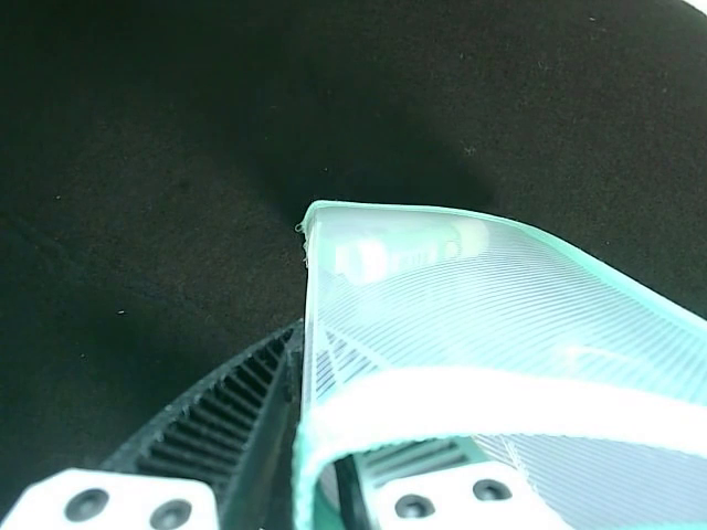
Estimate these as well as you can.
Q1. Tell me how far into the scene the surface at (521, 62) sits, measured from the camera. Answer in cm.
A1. 19.8

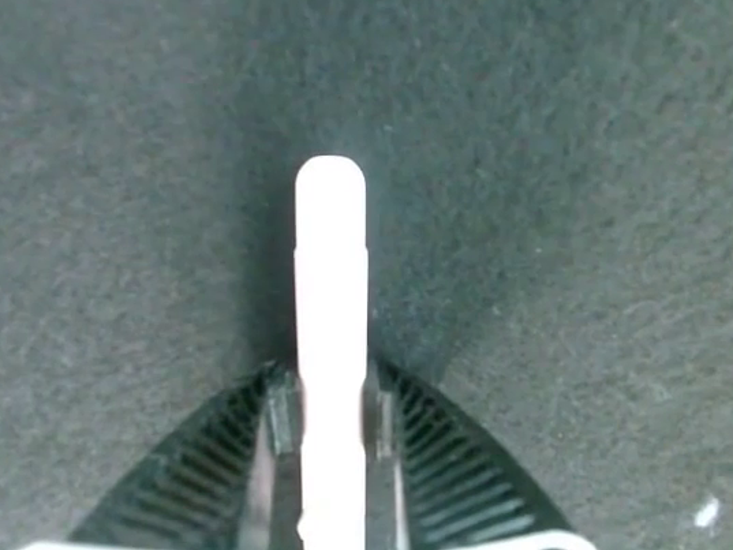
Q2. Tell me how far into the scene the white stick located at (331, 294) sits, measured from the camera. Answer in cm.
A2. 12.5

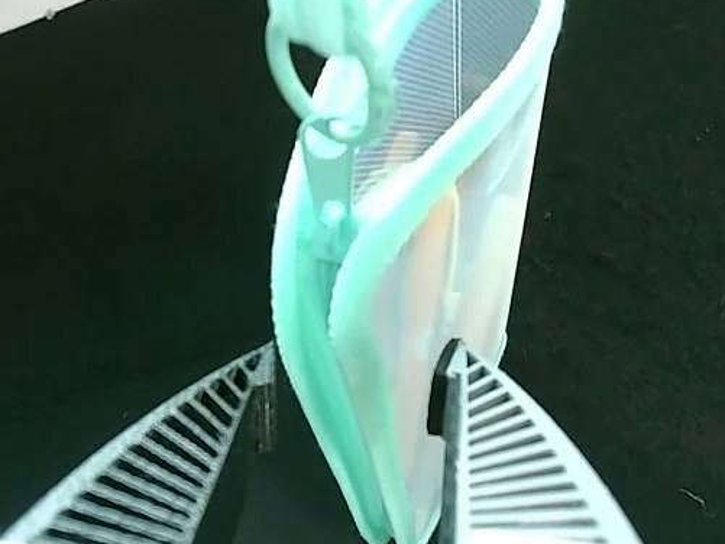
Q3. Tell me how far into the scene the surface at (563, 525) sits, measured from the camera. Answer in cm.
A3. 8.7

